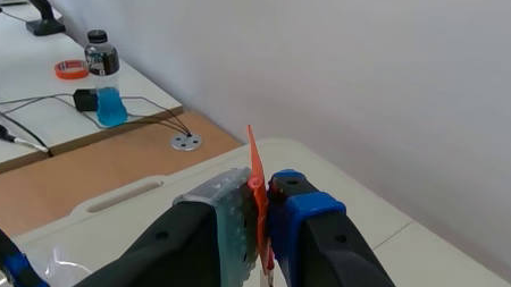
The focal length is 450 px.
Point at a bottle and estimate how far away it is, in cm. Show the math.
Location: (102, 57)
Opposite edges: (96, 29), (116, 125)
Apparent size = √((116 − 96)² + (125 − 29)²) = 98 px
True size ≈ 22.4 cm
Depth = focal length × true size / apparent size = 450 × 22.4 / 98 = 102.9 cm
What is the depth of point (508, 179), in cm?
62.6
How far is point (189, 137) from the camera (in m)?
1.08
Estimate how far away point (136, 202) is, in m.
0.57
